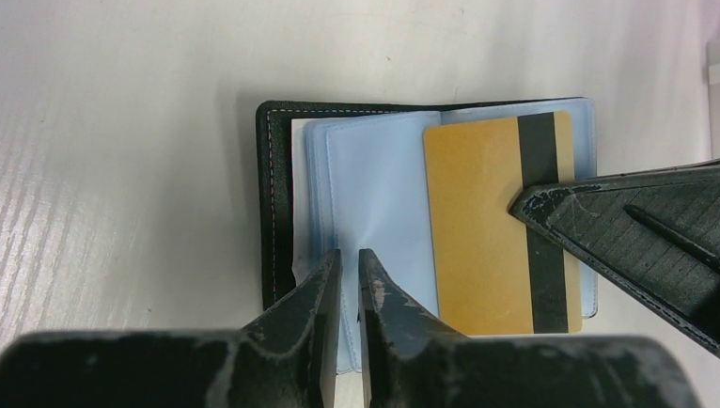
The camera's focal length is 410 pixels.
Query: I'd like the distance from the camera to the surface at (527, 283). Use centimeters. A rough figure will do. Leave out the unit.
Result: 15
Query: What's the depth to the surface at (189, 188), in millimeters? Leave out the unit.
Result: 129
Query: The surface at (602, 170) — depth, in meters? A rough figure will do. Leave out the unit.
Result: 0.25
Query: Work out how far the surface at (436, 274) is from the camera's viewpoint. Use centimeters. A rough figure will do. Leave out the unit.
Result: 16
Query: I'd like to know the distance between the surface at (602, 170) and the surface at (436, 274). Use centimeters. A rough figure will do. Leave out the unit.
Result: 16
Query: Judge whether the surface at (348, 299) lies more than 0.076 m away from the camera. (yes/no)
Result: yes
